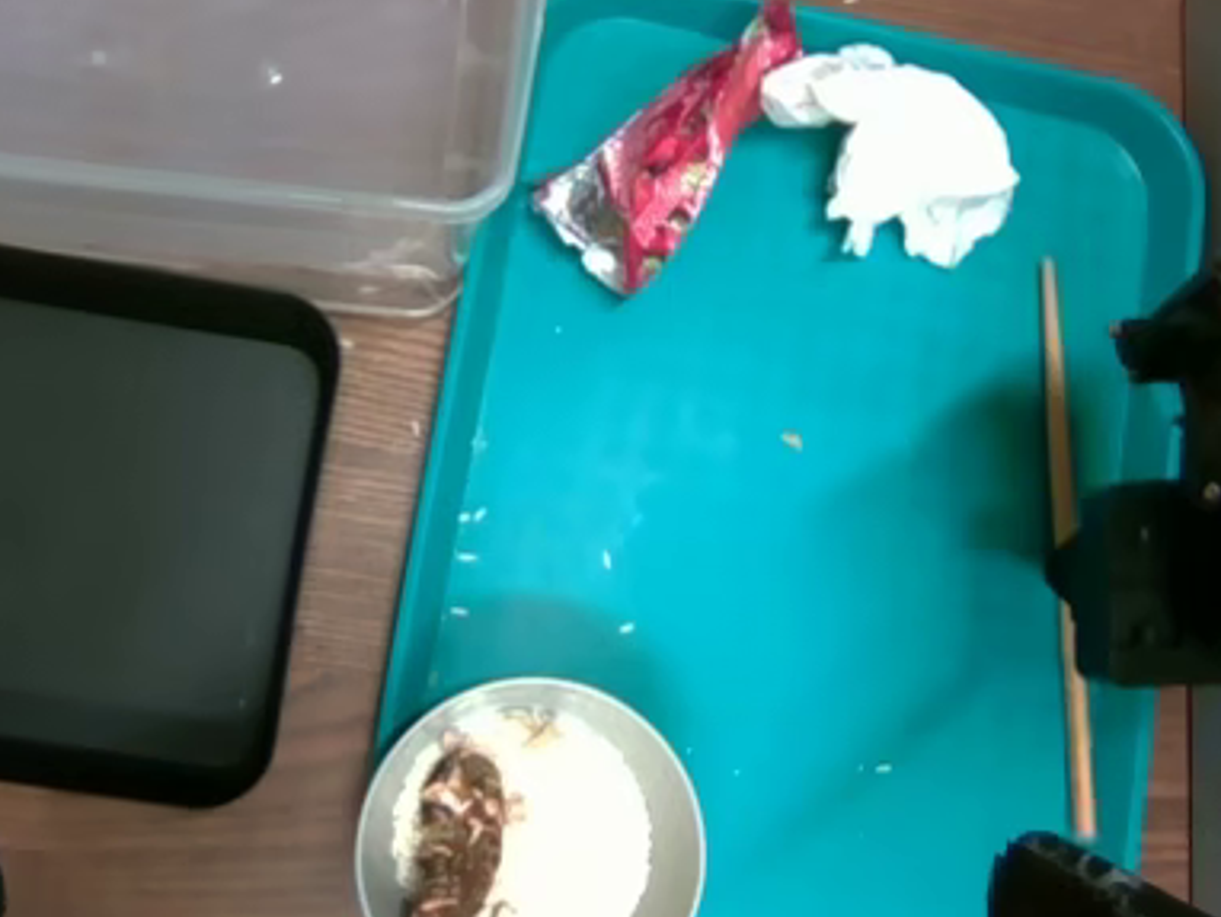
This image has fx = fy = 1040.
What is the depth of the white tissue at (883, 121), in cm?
42.4
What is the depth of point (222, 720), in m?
0.392
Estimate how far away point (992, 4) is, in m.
0.462
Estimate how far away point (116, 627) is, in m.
0.392
